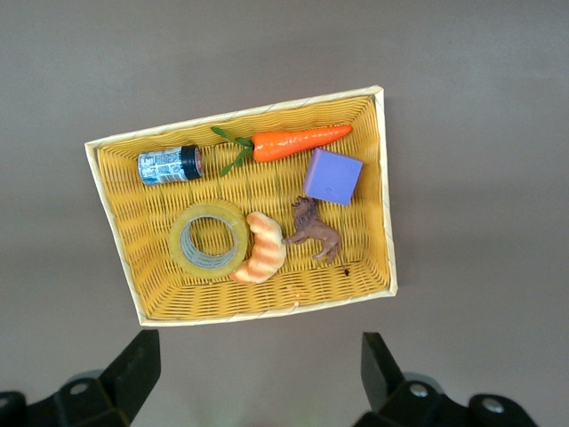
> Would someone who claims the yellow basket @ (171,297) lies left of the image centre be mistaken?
no
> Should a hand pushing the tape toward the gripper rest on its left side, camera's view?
yes
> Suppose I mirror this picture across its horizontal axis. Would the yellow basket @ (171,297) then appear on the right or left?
left
